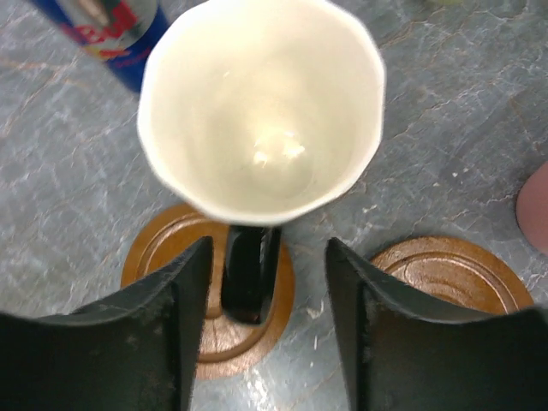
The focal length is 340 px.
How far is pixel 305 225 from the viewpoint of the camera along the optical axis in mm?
216

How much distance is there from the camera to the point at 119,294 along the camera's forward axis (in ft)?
0.285

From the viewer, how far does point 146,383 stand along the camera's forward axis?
0.072 meters

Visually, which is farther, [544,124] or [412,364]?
[544,124]

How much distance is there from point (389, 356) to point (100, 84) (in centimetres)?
25.9

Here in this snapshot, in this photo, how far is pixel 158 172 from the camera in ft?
0.361

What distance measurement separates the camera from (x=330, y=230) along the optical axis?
0.214 meters

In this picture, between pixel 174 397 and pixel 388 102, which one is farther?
pixel 388 102

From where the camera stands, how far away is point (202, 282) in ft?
0.419

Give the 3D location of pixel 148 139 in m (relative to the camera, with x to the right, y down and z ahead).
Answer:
(-0.042, -0.022, 0.112)

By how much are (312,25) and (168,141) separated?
62mm

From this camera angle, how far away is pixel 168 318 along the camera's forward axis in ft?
0.284

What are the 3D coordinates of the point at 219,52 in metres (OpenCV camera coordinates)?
(-0.018, -0.053, 0.114)

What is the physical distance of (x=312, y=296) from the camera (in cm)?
20.9

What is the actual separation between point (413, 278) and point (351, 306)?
0.356 ft

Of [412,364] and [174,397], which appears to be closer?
[412,364]

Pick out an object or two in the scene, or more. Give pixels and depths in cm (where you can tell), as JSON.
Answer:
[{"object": "brown coaster", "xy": [218, 343], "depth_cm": 20.2}, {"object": "black mug", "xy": [260, 111]}]

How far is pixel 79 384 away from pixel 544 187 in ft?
0.726
